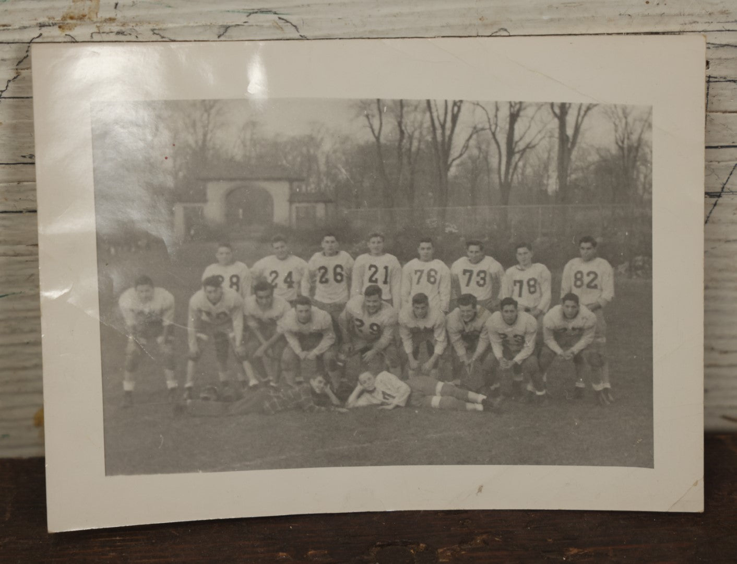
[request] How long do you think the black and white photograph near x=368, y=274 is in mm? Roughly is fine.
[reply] roughly 124 millimeters
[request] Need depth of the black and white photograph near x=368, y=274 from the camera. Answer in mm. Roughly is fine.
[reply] roughly 148 millimeters
